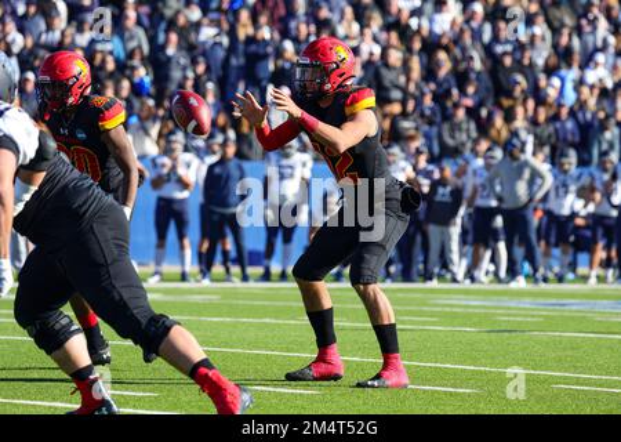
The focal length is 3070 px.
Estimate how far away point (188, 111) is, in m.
18.266
